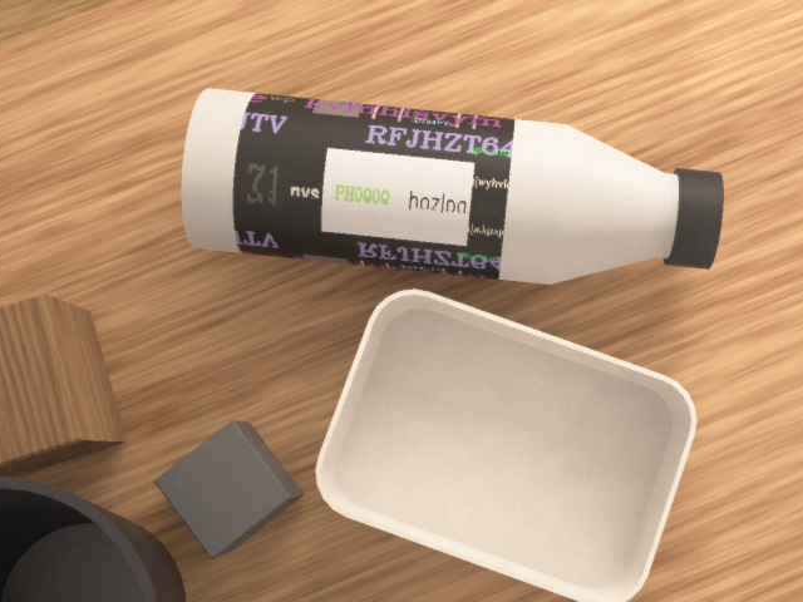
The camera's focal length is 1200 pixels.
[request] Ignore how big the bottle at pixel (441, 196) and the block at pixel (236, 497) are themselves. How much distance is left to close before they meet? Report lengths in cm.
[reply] 5.1
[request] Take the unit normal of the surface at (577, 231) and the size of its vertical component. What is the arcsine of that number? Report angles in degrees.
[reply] 54
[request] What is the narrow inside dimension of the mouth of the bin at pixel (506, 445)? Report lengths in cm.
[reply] 6.6
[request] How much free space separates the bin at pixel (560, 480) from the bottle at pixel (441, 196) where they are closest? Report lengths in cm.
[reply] 0.7
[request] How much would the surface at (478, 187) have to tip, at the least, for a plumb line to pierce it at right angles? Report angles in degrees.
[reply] 7
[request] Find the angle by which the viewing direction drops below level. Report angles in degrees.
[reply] 82
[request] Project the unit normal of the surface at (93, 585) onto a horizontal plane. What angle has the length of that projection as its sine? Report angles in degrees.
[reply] 0
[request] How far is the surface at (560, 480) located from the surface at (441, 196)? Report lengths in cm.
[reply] 10.1
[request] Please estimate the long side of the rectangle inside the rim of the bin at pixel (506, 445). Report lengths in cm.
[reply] 9.8
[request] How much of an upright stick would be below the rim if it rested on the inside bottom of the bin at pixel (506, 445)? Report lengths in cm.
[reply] 3.5
